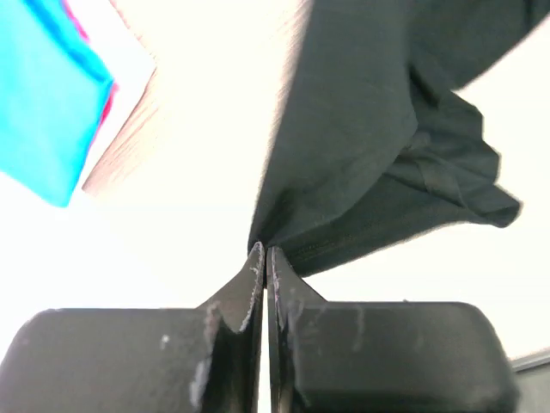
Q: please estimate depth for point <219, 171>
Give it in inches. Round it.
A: Approximately 17 in
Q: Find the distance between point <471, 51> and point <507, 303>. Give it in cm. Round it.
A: Approximately 25 cm
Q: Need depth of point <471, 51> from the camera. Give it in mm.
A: Approximately 294 mm
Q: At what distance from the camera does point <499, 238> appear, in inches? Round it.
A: Approximately 13 in
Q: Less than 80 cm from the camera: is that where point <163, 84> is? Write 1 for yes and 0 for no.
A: 1
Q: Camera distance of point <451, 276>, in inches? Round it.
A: Approximately 14 in
